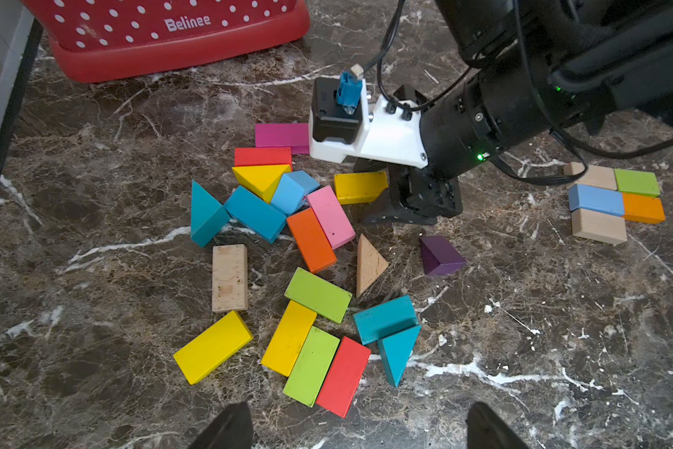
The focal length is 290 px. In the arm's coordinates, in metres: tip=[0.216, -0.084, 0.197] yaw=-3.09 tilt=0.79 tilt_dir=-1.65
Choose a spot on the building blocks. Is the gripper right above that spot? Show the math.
Building blocks: pixel (317, 296)
Going straight down, the gripper lands at: (331, 378)
Offset right in the picture ≈ -0.014 m
Offset up in the picture ≈ 0.070 m
Picture right, in the arm's axes = (cos(yaw), sin(yaw)) = (cos(-3.09), sin(-3.09)) = (-0.999, -0.052)
Picture up, in the arm's axes = (-sin(yaw), cos(yaw)) = (0.052, -0.999)
Move = offset right × picture right + offset up × picture up = -0.014 × (-0.999, -0.052) + 0.070 × (0.052, -0.999) = (0.018, -0.069) m
Target = tip + move = (0.216, -0.084) + (0.018, -0.069) = (0.234, -0.153) m
Length of the move = √(0.018² + (-0.069)²) = 0.071 m
Lined up (within 0.02 m)? 0.071 ≥ 0.02, so no
